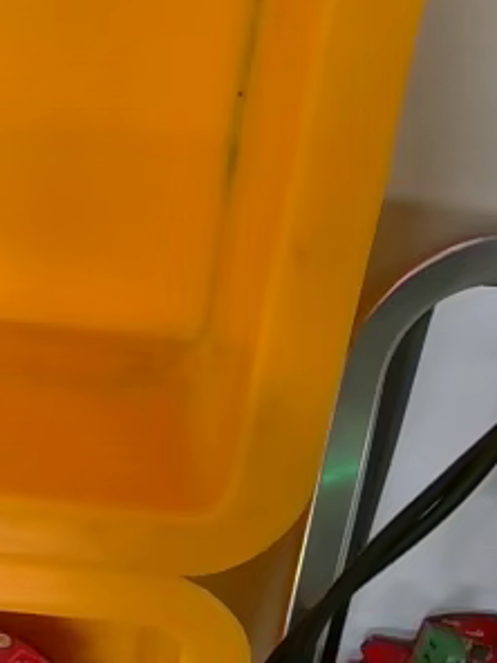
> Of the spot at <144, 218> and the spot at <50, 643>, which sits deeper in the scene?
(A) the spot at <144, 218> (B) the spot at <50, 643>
B
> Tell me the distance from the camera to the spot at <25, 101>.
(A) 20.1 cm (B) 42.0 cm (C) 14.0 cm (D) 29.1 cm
A
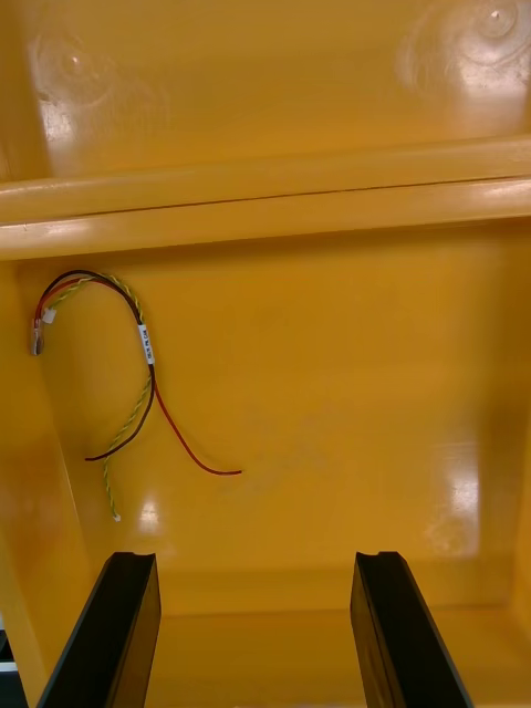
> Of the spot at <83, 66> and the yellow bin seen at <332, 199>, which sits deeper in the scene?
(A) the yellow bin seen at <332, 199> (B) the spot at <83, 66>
B
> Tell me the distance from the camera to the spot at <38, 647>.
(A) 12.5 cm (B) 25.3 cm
B
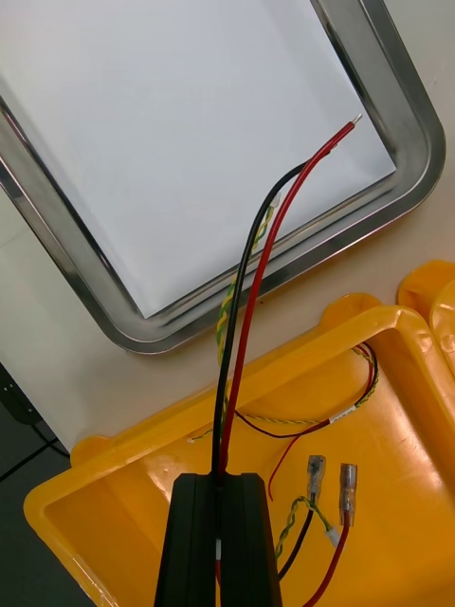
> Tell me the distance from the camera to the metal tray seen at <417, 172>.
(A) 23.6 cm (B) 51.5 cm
A
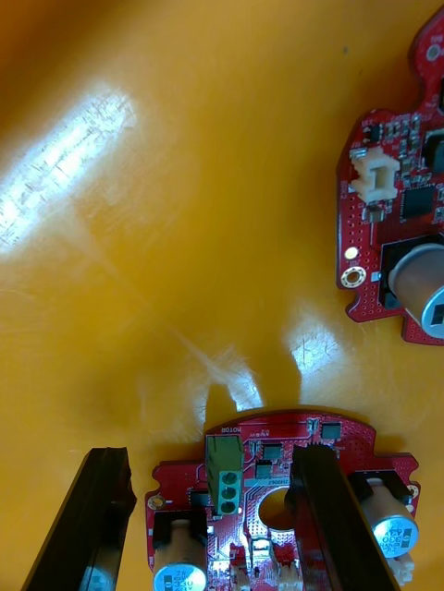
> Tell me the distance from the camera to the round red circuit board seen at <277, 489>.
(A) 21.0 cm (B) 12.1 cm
B
